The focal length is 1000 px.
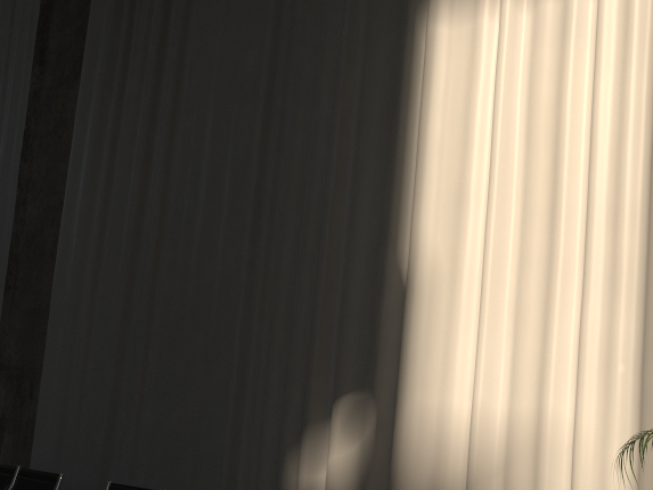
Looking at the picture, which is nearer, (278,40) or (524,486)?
(524,486)

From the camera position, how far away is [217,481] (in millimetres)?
7351

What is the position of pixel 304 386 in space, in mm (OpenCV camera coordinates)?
(-150, 983, 6886)

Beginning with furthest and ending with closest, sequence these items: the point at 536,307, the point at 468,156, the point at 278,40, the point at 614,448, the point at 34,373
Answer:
the point at 34,373 → the point at 278,40 → the point at 468,156 → the point at 536,307 → the point at 614,448

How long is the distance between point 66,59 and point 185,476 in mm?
4715

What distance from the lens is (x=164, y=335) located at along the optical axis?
8.05 meters

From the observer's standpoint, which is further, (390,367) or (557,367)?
(390,367)

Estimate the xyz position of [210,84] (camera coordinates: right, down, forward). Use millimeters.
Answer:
(-944, -1295, 8252)

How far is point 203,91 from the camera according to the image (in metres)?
8.28

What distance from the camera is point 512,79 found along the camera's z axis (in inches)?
245

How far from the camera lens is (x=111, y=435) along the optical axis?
8254 mm

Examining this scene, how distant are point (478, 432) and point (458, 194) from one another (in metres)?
1.51

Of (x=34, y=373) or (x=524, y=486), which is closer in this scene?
(x=524, y=486)

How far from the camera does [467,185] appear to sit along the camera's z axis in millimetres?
6276

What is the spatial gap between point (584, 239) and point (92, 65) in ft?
18.1

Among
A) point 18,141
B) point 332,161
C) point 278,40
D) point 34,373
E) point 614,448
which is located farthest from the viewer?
point 18,141

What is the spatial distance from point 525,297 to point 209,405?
2779 mm

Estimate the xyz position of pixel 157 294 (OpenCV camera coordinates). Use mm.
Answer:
(-1382, 410, 8210)

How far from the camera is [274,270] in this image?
735cm

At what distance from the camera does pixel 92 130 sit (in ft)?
30.3

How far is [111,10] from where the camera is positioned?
9445 mm

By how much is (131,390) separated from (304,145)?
2.54 metres

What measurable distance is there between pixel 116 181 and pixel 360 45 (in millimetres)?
2741
